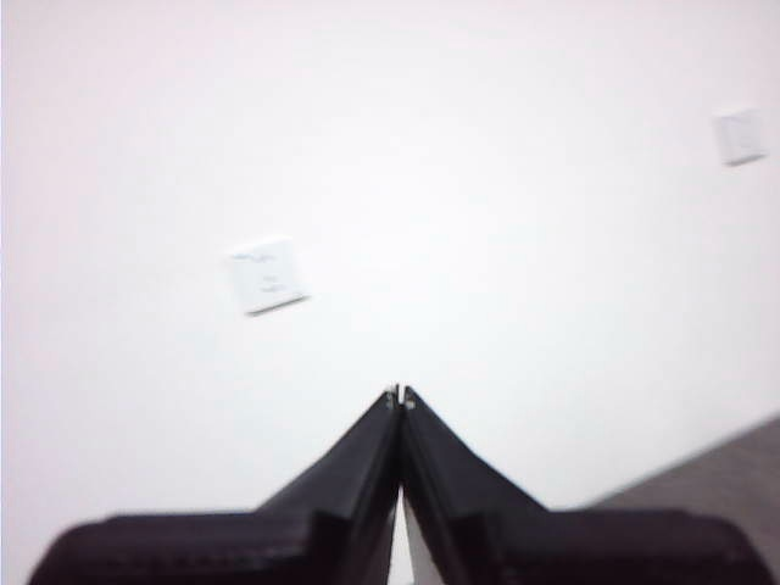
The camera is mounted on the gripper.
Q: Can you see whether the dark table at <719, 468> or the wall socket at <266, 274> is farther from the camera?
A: The dark table is the more distant one.
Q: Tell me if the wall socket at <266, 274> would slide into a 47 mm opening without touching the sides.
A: no
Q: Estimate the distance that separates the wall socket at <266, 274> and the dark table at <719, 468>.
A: That's roughly 780 mm.
